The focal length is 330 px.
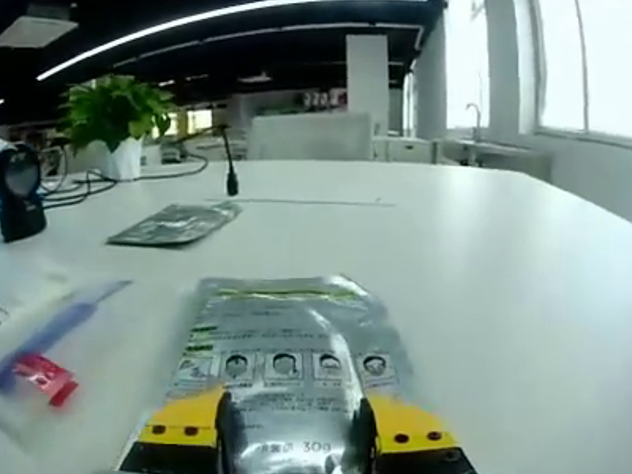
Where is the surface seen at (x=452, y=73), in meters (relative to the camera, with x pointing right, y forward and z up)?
(1.639, 3.437, 1.958)

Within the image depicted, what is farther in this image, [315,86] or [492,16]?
[315,86]

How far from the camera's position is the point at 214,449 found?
69 mm

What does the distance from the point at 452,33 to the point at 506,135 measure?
7.282ft

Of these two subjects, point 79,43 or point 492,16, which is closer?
point 492,16

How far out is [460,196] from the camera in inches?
20.54

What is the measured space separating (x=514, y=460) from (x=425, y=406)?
0.151 ft

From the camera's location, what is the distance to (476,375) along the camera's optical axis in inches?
5.38

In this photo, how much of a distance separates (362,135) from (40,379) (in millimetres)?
1099

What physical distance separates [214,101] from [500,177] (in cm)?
532.7

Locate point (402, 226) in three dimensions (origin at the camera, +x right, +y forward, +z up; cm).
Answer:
(9.4, 36.0, 1.1)

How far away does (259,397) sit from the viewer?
120 mm

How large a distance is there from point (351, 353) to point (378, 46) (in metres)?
5.724

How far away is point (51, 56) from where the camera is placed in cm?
318.9

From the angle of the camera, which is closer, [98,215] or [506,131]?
[98,215]

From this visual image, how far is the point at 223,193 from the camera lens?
54.8 centimetres

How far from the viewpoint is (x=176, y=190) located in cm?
60.7

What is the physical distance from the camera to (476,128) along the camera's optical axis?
246.4 cm

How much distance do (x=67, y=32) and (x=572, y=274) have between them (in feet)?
16.459

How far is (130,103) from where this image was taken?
2.438 ft

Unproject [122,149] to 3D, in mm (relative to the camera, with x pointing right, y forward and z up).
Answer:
(-546, 813, 250)

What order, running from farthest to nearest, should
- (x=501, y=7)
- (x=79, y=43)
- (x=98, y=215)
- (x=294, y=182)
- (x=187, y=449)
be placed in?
1. (x=79, y=43)
2. (x=501, y=7)
3. (x=294, y=182)
4. (x=98, y=215)
5. (x=187, y=449)

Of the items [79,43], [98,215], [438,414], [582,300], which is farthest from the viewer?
[79,43]
